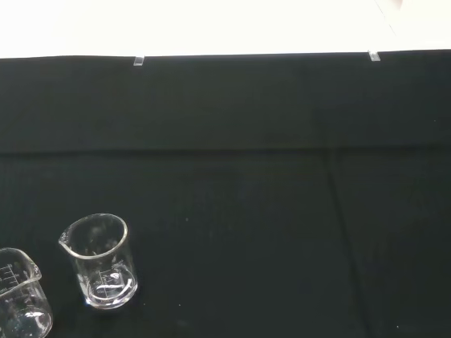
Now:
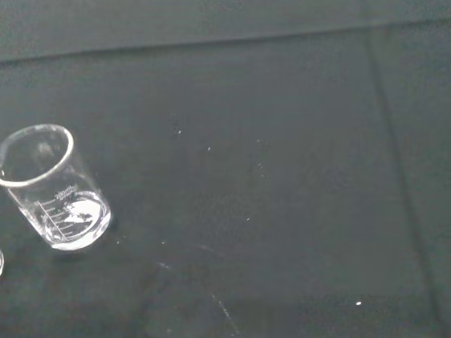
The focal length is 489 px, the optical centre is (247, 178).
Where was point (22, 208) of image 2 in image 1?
[80, 274]
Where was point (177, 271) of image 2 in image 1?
[192, 328]
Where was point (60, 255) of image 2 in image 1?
[97, 313]
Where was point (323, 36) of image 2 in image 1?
[293, 152]
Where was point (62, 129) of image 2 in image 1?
[119, 218]
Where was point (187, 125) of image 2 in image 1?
[192, 215]
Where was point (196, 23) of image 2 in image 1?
[194, 133]
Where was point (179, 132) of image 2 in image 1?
[186, 219]
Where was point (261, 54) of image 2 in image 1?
[247, 163]
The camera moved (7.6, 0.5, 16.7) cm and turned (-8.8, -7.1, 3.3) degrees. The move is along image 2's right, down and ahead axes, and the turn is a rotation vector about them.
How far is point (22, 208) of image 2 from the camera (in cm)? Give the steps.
In image 1: (80, 274)
Lens distortion: small
Corrected for the turn = (80, 274) rotated by (8.8, 7.1, -3.3) degrees = (151, 203)
Shift in x = 151 - 22 = 129 px
Pixels from centre = 151 - 247 = -96 px
Depth = (focal length * move right - pixels from centre * move ahead) / shift = (489 * 7.6 - (-96) * 16.7) / 129 = (3716.4 - (-1603.2)) / 129 = 5319.6 / 129 = 41.2 cm
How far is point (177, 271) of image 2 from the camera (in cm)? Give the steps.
In image 1: (192, 328)
Lens distortion: small
Corrected for the turn = (192, 328) rotated by (8.8, 7.1, -3.3) degrees = (260, 249)
Shift in x = 260 - 177 = 83 px
Pixels from centre = 260 - 247 = 13 px
Depth = (focal length * move right - pixels from centre * move ahead) / shift = (489 * 7.6 - 13 * 16.7) / 83 = (3716.4 - 217.1) / 83 = 3499.3 / 83 = 42.2 cm
